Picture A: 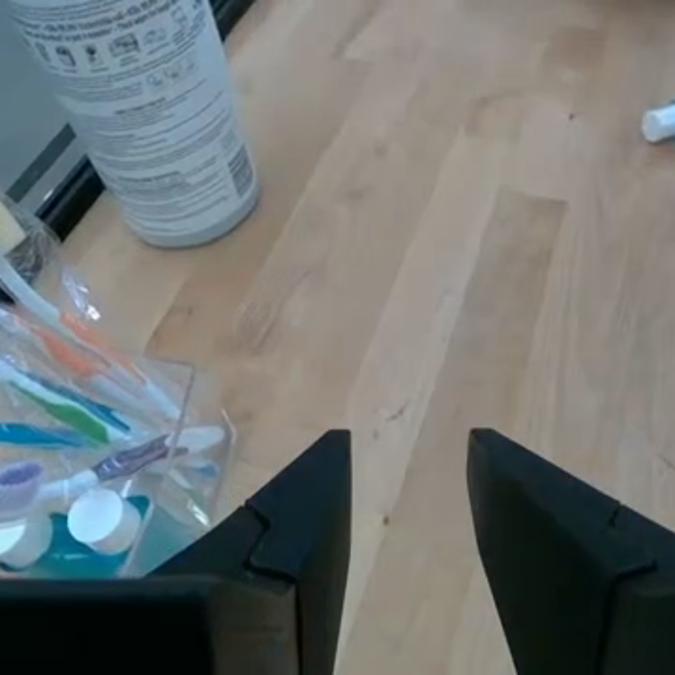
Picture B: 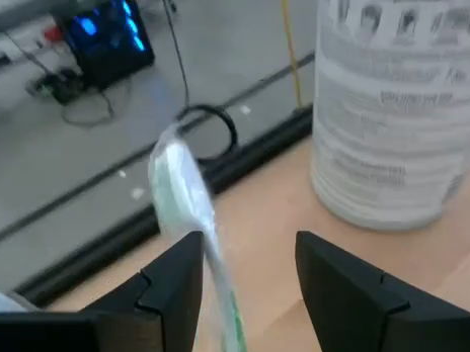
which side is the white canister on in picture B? right
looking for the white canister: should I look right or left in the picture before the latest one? left
